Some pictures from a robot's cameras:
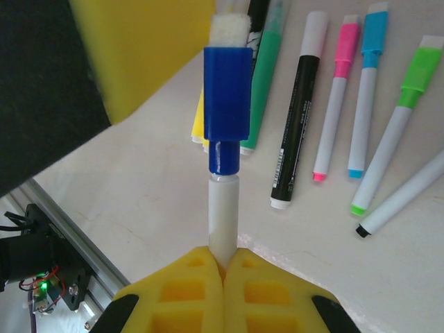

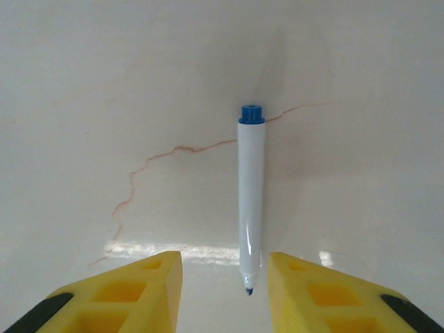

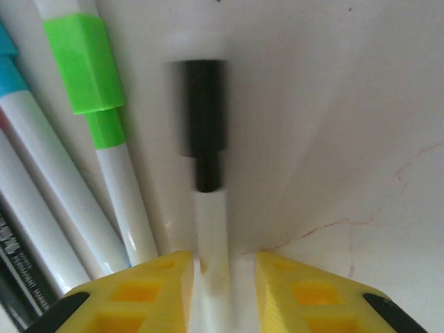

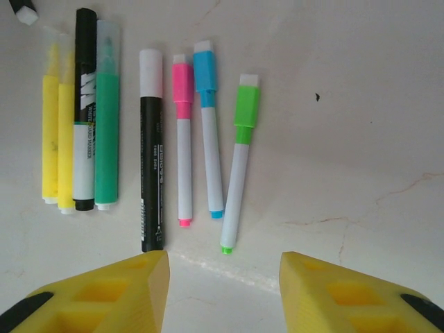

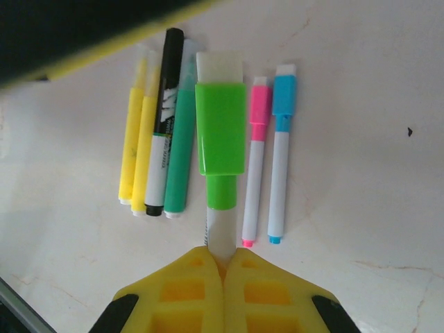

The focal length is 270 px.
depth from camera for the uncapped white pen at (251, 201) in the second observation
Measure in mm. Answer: 113
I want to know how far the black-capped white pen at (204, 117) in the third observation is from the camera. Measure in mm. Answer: 72
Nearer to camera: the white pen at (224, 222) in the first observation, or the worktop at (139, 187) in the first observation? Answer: white pen
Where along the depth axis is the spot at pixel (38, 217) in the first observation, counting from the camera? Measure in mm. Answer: 436
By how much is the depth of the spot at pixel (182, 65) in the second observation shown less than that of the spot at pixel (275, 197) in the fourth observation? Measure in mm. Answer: 74
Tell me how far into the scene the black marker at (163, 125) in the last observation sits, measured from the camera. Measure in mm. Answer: 209
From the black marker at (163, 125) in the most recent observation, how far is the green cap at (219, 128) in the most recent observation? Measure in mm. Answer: 148
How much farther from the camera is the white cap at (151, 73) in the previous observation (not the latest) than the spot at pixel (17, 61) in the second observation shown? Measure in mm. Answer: 76
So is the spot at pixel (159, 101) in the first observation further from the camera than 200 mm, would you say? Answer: Yes
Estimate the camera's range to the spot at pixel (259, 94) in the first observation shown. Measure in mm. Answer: 217
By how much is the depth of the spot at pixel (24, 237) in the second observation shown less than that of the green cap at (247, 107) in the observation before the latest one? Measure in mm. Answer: 32
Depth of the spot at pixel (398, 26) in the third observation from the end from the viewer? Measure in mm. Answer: 65
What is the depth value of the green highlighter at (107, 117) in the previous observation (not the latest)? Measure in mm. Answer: 193
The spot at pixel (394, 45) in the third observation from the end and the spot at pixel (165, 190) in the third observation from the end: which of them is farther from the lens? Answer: spot at pixel (165, 190) in the third observation from the end
